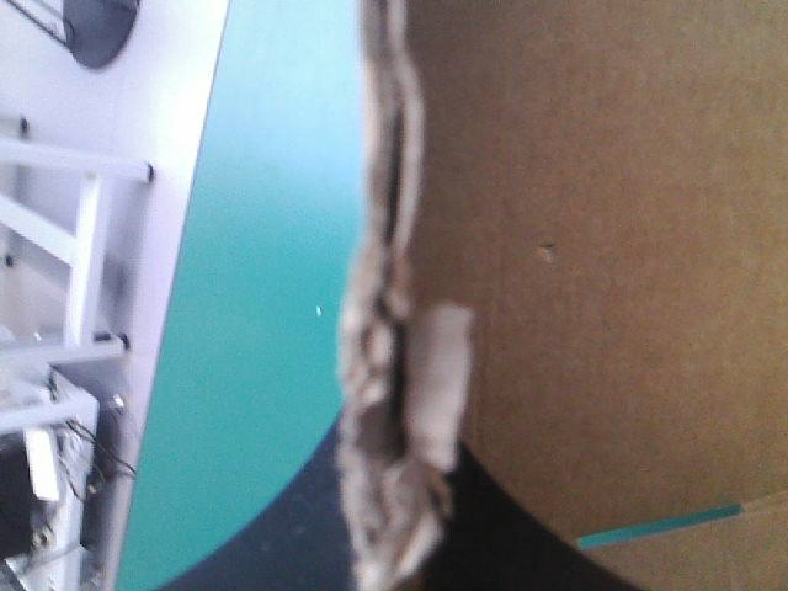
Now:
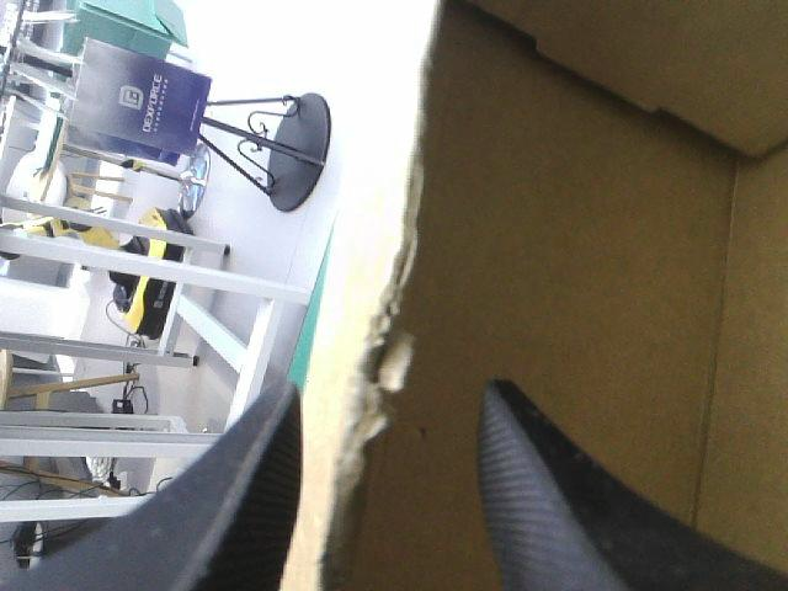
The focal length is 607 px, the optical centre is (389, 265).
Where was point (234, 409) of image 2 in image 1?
[73, 301]
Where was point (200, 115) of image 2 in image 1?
out of view
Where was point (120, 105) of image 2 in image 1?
out of view
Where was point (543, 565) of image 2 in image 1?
on the gripper
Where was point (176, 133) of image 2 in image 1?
out of view
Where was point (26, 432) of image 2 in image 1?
out of view
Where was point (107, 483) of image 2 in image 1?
out of view
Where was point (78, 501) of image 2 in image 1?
out of view
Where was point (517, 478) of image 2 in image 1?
on the gripper
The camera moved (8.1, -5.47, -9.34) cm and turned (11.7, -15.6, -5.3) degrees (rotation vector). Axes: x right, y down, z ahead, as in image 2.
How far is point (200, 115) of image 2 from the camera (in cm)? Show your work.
In image 1: out of view, so can't triangulate
Estimated depth ≈ 222.8 cm
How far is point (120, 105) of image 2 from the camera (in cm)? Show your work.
In image 1: out of view, so can't triangulate
Estimated depth ≈ 208.8 cm
